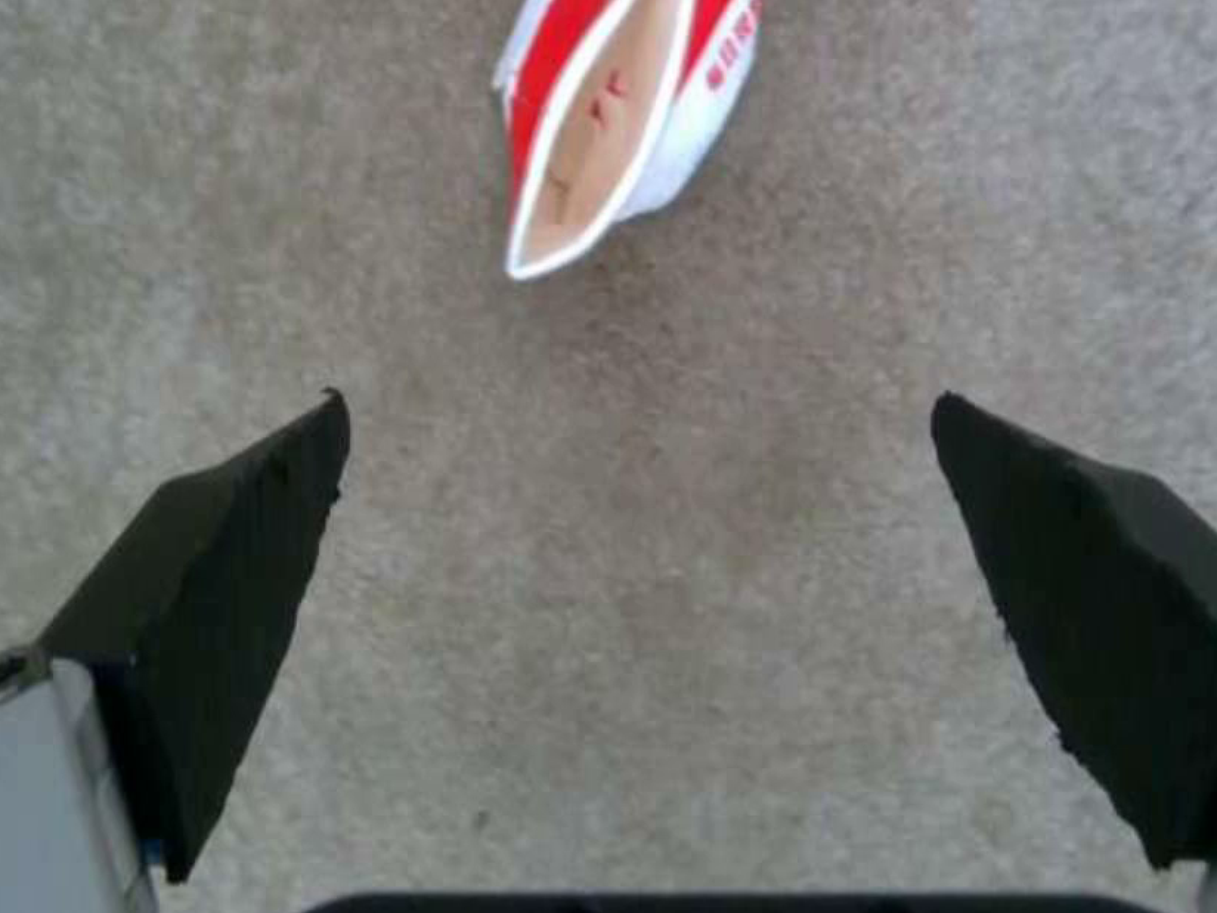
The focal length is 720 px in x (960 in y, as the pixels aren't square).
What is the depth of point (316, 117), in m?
0.28
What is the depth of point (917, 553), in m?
0.28
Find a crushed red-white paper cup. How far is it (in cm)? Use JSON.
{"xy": [626, 61], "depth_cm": 17.3}
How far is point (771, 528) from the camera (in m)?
0.28
